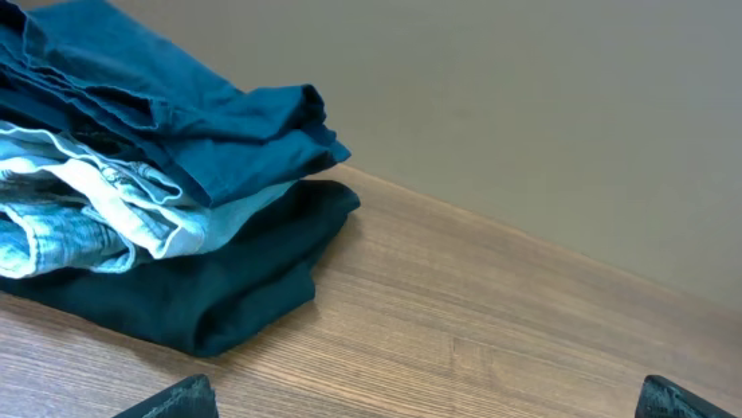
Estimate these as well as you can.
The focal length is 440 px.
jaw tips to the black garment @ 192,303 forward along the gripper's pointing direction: 14 cm
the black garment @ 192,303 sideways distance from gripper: left 14 cm
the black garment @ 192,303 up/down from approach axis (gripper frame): down 7 cm
